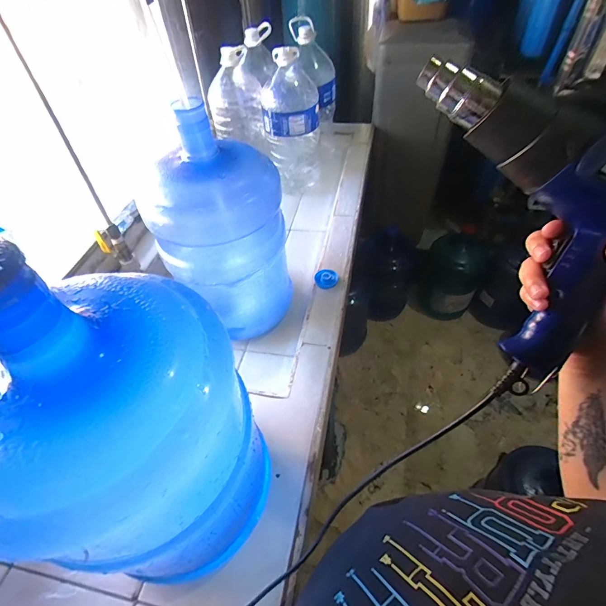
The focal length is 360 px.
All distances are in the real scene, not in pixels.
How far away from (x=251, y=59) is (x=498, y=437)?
1549 millimetres

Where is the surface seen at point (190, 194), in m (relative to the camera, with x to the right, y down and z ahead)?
(-0.175, -0.168, 0.555)

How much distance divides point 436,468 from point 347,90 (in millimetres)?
1504

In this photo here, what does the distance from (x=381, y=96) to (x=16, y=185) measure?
1017 millimetres

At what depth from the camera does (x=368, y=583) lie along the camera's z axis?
0.248m

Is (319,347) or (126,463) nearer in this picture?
(126,463)

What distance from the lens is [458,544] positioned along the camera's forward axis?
0.774 ft

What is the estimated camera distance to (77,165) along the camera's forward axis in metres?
0.674

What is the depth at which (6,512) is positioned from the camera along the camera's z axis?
0.230 metres

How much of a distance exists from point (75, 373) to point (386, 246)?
1345 millimetres

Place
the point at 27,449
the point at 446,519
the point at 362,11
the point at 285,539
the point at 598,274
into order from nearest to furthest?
the point at 27,449, the point at 446,519, the point at 598,274, the point at 285,539, the point at 362,11

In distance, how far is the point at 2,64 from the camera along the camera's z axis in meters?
0.545

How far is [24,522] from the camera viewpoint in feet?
0.758

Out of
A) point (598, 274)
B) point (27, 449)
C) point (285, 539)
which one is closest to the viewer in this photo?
point (27, 449)

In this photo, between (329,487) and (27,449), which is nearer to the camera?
(27,449)

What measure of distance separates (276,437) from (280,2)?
147.6 cm

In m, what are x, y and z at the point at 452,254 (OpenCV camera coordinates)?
(0.618, -0.201, 1.482)

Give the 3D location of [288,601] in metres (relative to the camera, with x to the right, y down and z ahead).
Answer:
(-0.019, 0.394, 0.473)

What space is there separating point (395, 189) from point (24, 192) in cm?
119.9

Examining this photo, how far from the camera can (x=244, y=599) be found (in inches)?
18.79

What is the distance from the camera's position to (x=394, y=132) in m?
1.213

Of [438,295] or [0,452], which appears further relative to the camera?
[438,295]

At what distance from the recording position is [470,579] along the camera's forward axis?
212 millimetres
